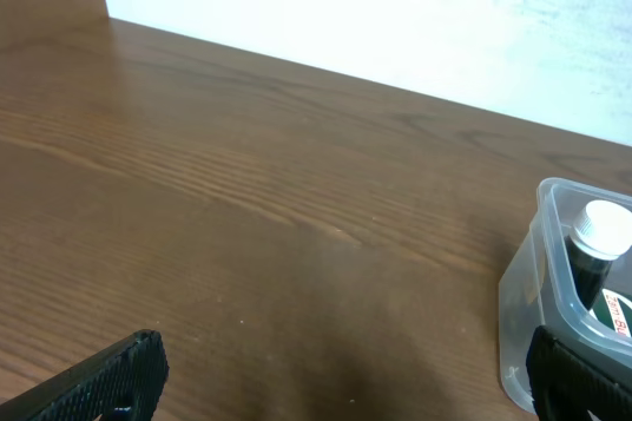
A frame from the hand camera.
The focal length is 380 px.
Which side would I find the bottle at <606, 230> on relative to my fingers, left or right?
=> right
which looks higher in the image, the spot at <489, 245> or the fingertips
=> the spot at <489, 245>
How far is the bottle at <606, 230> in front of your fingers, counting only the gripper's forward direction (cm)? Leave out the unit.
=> 11.1
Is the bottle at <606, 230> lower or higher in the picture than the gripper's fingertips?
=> higher
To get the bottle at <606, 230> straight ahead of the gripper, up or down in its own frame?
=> down
